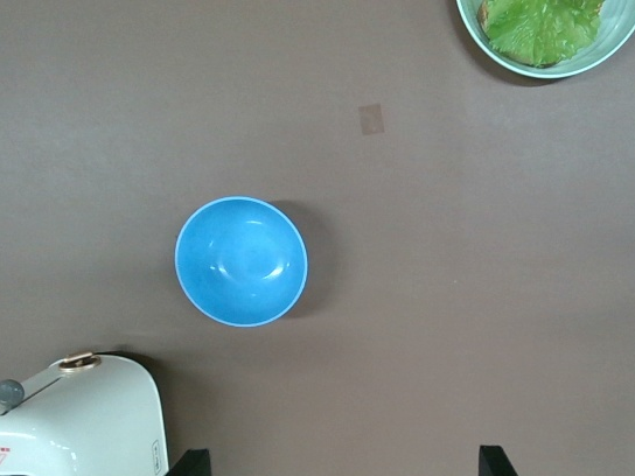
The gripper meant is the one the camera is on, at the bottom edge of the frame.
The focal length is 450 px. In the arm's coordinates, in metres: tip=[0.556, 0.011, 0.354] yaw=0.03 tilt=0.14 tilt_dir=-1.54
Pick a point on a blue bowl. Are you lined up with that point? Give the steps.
Blue bowl: at (241, 260)
Where the gripper would land: (366, 269)
Offset right in the picture ≈ -0.140 m
Offset up in the picture ≈ 0.014 m
Picture right, in the arm's axes = (cos(yaw), sin(yaw)) = (cos(0.03), sin(0.03)) = (1.000, 0.030)
Picture up, in the arm's axes = (-sin(yaw), cos(yaw)) = (-0.030, 1.000)
Move = offset right × picture right + offset up × picture up = -0.140 × (1.000, 0.030) + 0.014 × (-0.030, 1.000) = (-0.140, 0.010) m
Target = tip + move = (0.556, 0.011) + (-0.140, 0.010) = (0.416, 0.021) m
Length of the move = √((-0.140)² + 0.010²) = 0.140 m
Lined up (within 0.02 m)? 0.140 ≥ 0.02, so no
